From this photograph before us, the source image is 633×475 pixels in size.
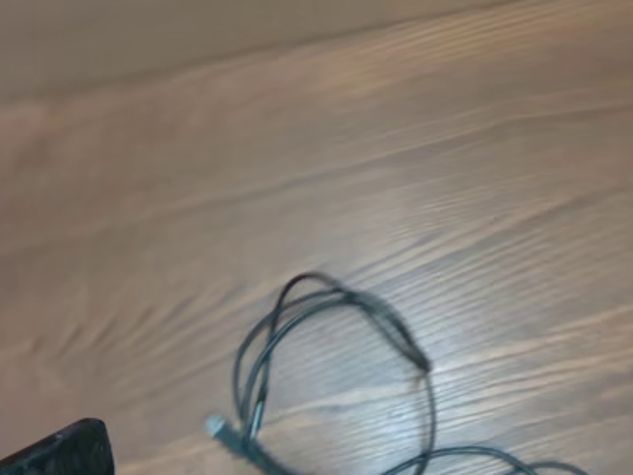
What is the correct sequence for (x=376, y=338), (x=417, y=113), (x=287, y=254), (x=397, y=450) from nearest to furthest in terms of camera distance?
(x=397, y=450), (x=376, y=338), (x=287, y=254), (x=417, y=113)

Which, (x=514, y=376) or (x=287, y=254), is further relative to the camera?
(x=287, y=254)

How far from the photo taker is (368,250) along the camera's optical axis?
0.517m

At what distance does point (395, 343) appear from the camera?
1.576ft

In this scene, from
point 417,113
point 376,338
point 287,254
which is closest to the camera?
point 376,338

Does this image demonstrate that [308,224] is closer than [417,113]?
Yes

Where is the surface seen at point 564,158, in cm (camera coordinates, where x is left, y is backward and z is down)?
(-25.9, -54.4, -8.3)

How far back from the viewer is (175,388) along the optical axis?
47.8 centimetres

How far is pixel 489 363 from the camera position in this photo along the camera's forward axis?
46.8 centimetres

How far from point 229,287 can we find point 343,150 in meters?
0.179

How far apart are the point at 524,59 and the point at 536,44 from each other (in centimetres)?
2.8

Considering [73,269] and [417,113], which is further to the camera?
[417,113]

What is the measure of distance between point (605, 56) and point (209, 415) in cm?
56.4

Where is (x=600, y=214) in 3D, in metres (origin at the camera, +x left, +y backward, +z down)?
(-0.285, -0.518, -0.024)

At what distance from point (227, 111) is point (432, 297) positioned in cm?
28.5

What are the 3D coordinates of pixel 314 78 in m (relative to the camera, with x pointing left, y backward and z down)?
(0.000, -0.598, -0.171)

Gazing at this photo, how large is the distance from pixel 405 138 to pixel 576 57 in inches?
8.99

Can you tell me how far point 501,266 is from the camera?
50.3 centimetres

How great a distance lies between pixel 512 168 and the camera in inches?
21.36

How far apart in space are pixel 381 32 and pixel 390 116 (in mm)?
112

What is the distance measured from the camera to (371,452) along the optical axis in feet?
1.463

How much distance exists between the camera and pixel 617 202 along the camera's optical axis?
20.53 inches

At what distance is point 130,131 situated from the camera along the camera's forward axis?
22.93 inches
